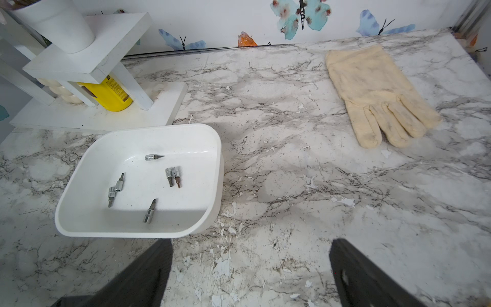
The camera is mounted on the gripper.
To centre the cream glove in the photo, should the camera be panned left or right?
right
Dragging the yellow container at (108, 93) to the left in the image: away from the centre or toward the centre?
away from the centre
